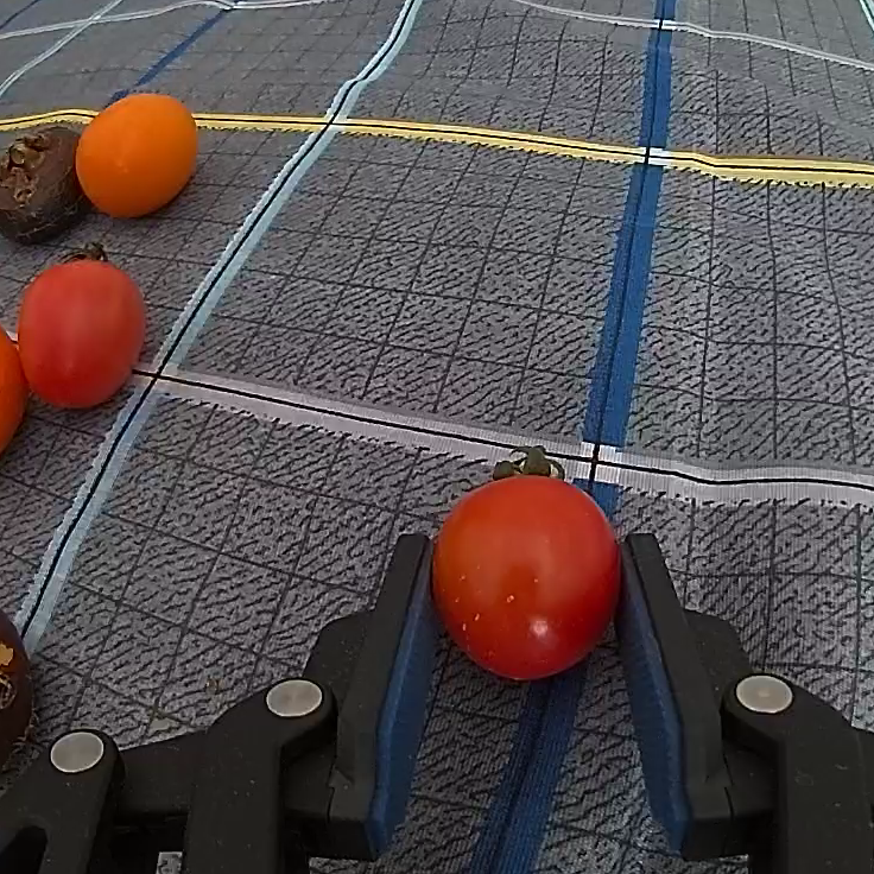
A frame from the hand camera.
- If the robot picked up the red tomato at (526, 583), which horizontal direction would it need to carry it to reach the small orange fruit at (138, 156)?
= left
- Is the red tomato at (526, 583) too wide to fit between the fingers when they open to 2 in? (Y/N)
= N
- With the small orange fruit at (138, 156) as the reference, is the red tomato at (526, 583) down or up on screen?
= down
